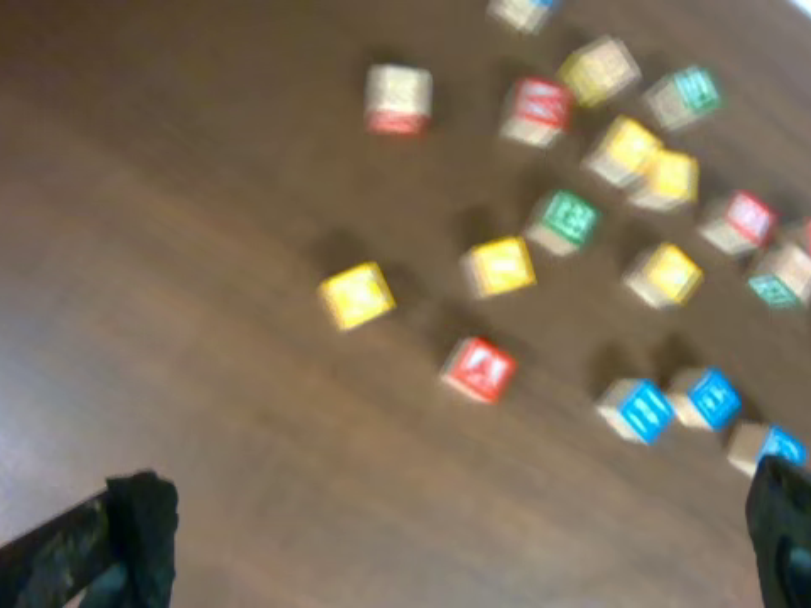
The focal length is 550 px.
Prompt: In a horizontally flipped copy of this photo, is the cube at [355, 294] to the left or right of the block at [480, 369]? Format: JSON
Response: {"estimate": "right"}

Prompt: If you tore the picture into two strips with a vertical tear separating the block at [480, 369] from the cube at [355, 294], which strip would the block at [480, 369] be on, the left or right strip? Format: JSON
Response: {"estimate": "right"}

